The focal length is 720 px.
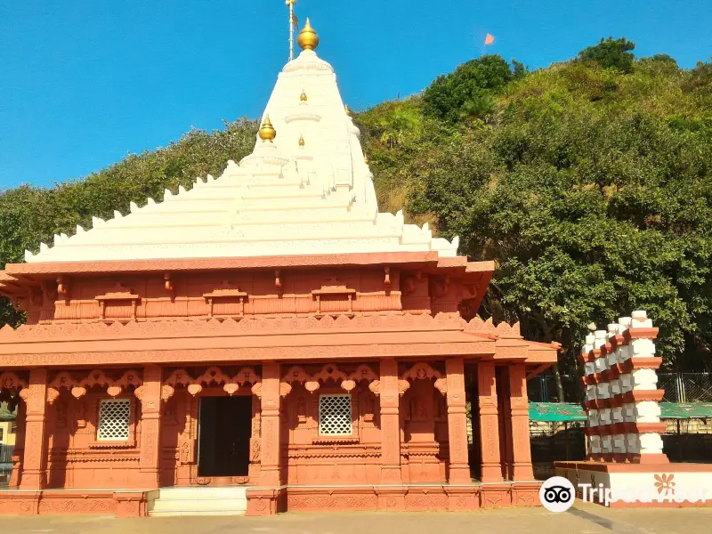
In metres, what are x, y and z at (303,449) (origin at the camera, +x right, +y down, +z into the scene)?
(-1.03, 3.61, 14.30)

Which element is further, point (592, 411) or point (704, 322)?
point (704, 322)

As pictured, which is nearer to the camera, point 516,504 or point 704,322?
point 516,504

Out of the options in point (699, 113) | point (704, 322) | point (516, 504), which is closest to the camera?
point (516, 504)

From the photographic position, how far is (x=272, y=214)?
1610 cm

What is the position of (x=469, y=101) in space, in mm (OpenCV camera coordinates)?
(7774, -11382, 49883)

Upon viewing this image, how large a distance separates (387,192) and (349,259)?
25927 millimetres

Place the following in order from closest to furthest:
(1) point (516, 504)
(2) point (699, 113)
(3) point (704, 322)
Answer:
(1) point (516, 504) < (3) point (704, 322) < (2) point (699, 113)

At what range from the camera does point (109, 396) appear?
14.9 metres

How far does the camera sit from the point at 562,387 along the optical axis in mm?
26306

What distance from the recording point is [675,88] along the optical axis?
48.6 meters

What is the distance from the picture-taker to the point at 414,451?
14351 mm

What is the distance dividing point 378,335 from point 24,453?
7.05 metres

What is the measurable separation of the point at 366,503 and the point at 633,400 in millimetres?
5628

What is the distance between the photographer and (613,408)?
15539 mm

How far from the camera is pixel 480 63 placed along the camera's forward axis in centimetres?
5480

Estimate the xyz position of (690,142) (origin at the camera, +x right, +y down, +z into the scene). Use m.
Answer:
(12.24, -4.55, 26.86)

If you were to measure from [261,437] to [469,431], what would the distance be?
1707 cm

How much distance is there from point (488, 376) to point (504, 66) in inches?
1780

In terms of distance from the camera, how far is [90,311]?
50.6 feet

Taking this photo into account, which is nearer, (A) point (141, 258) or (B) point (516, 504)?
(B) point (516, 504)

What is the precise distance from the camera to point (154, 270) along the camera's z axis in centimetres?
1488

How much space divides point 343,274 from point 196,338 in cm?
360
